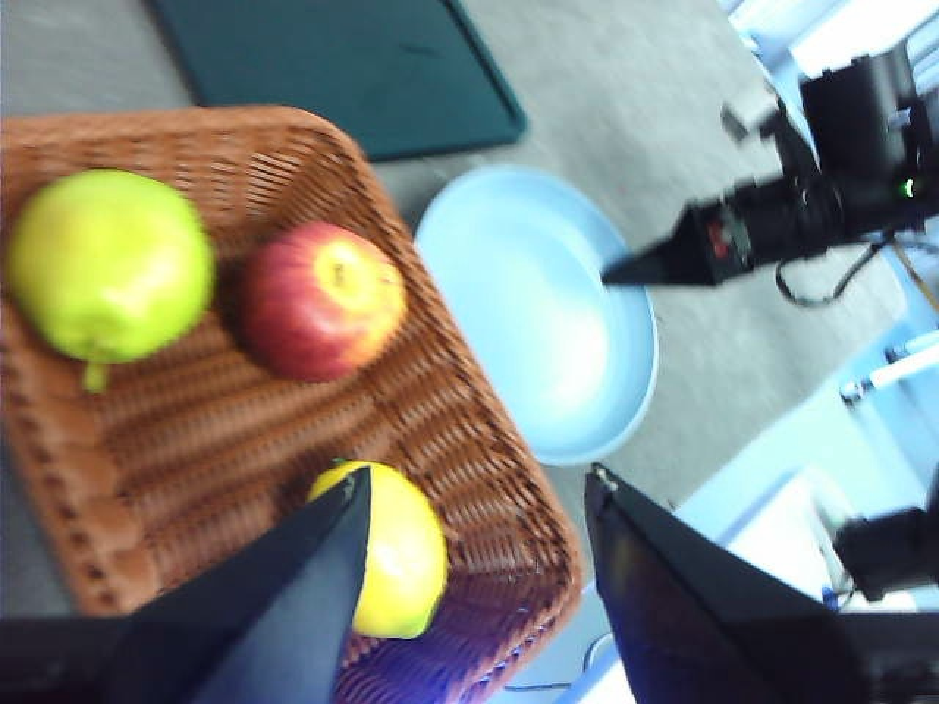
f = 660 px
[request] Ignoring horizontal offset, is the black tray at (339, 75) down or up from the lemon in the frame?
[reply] up
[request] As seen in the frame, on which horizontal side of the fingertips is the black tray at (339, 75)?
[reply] left
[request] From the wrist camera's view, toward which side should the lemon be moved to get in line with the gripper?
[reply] right
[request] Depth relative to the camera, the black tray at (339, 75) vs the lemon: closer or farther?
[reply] farther
